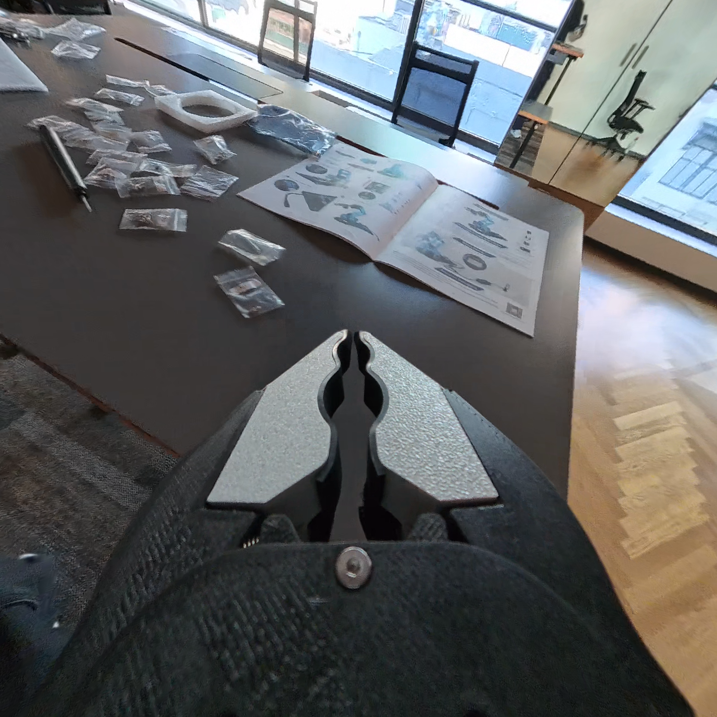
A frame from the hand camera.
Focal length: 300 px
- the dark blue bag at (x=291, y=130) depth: 0.5m.
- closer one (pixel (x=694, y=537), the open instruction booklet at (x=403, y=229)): The open instruction booklet at (x=403, y=229).
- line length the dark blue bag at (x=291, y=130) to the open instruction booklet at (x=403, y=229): 0.3m.
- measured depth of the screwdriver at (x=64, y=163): 0.3m.
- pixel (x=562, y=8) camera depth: 2.3m.
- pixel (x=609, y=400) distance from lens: 1.8m.
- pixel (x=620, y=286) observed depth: 2.6m.
